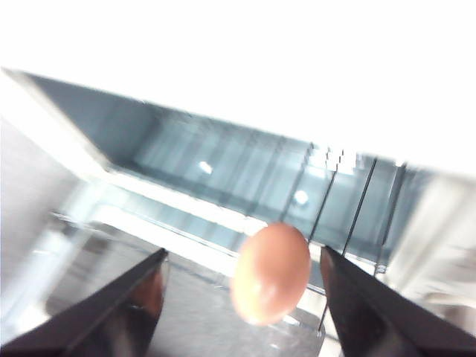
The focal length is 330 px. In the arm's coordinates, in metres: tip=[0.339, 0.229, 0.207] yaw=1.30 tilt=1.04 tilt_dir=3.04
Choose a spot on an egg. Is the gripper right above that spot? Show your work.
Egg: at (271, 271)
Where the gripper would land: (281, 315)
Error right in the picture ≈ -0.003 m
Error up in the picture ≈ 0.022 m
Picture right, in the arm's axes = (cos(yaw), sin(yaw)) = (cos(1.30), sin(1.30)) = (0.267, 0.964)
Picture up, in the arm's axes = (-sin(yaw), cos(yaw)) = (-0.964, 0.267)
Move = error right · picture right + error up · picture up = -0.003 · (0.267, 0.964) + 0.022 · (-0.964, 0.267) = (-0.022, 0.003) m
Goal = tip + move = (0.339, 0.229) + (-0.022, 0.003) = (0.317, 0.232) m
Length of the move = √((-0.022)² + 0.003²) = 0.022 m
Lined up (within 0.02 m)? 0.022 ≥ 0.02, so no
